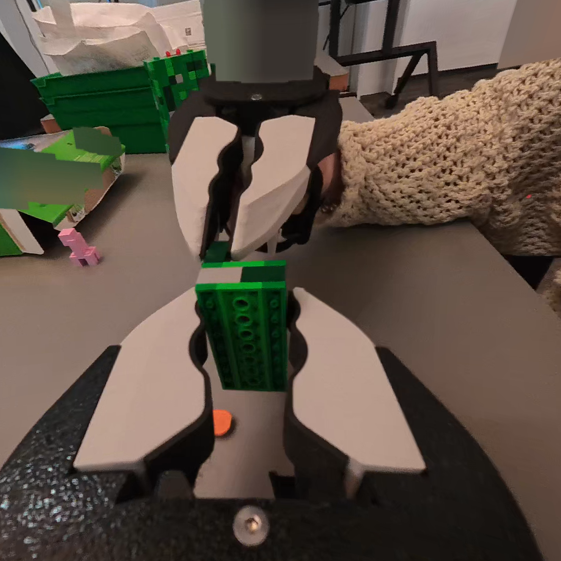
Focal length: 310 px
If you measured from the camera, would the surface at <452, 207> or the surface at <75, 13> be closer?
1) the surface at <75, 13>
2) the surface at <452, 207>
2)

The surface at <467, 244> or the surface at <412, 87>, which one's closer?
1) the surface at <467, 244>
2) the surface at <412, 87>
1)

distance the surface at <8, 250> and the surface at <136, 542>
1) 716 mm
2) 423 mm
2)

